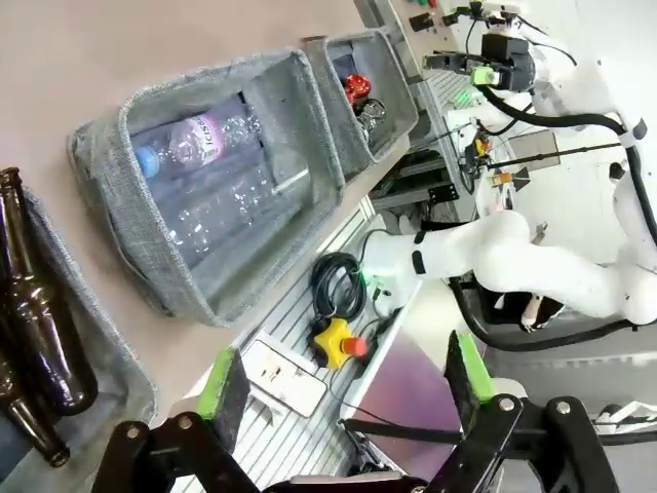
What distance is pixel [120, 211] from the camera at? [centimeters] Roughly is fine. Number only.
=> 27
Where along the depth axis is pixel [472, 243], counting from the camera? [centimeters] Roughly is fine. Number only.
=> 57
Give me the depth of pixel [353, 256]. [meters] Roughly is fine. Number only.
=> 0.67
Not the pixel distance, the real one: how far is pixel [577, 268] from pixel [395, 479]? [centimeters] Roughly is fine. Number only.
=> 56
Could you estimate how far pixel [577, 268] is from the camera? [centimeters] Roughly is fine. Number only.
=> 49
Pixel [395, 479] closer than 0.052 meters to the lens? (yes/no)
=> No.
